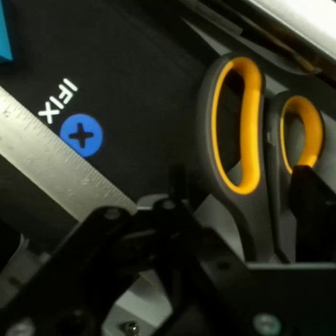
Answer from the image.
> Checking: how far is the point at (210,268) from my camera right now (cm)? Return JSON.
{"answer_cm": 8.5}
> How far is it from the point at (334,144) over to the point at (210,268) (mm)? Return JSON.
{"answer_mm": 160}
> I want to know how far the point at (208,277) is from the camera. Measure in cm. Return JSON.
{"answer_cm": 8.1}
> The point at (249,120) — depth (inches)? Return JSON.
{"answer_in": 6.9}
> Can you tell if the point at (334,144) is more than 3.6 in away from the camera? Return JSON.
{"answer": true}
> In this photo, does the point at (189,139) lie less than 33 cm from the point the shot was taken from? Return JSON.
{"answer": true}
